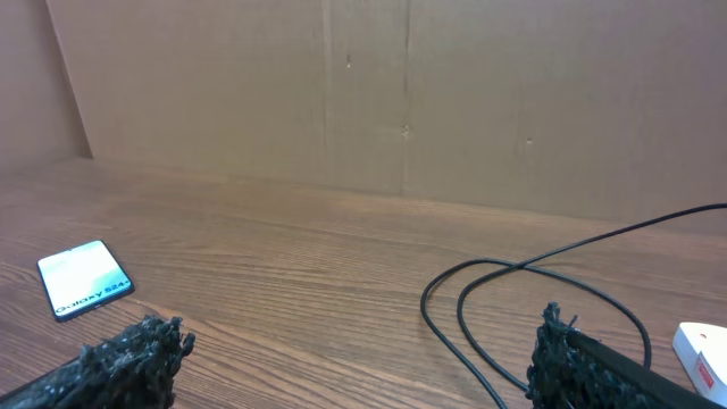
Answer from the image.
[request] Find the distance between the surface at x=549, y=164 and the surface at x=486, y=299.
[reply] ~273 mm.
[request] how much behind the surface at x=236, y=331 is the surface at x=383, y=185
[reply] ~307 mm.
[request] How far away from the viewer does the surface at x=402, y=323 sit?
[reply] ~369 mm.
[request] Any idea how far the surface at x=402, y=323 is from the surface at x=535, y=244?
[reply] ~243 mm.
